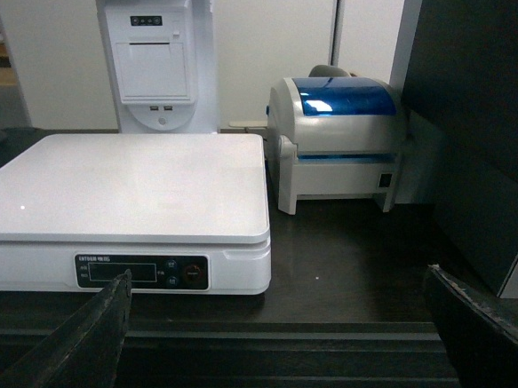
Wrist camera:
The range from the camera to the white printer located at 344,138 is 477 millimeters.
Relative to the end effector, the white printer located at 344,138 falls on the right.
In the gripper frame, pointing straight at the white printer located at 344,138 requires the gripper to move down.
